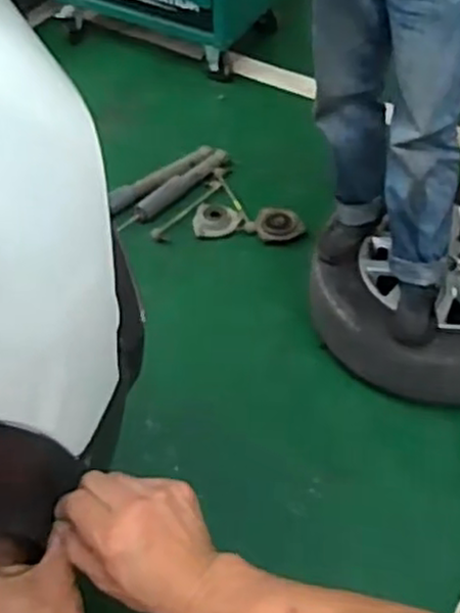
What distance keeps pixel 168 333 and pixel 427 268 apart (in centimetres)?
65.5

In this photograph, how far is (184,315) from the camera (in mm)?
1904

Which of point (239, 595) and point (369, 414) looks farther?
point (369, 414)

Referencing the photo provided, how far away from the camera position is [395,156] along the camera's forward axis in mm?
1543

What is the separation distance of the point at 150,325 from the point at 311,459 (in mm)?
528

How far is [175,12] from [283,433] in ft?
5.52

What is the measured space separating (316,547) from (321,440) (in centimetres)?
24.8

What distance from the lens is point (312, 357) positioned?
1851mm

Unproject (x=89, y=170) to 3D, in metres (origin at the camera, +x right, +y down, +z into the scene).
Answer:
(-0.099, -0.095, 0.525)

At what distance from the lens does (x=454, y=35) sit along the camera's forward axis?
1376 mm

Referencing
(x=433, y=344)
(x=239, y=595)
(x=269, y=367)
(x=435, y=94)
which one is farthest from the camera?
(x=269, y=367)

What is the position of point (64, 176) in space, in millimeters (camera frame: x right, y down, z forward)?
(-109, -85, 493)

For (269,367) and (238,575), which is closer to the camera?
(238,575)

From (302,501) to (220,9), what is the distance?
177.2 centimetres

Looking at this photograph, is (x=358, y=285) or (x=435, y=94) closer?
(x=435, y=94)

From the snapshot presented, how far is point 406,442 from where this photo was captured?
1.69m

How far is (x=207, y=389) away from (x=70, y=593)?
1.28 meters

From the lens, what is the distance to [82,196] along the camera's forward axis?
0.52 metres

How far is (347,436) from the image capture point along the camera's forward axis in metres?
1.71

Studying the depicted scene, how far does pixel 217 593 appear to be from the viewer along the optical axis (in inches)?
19.79

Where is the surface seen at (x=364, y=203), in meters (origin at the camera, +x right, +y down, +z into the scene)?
(0.325, -0.244, 1.788)

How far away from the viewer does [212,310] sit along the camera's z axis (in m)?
1.92

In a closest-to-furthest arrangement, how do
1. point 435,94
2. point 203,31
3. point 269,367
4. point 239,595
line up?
1. point 239,595
2. point 435,94
3. point 269,367
4. point 203,31
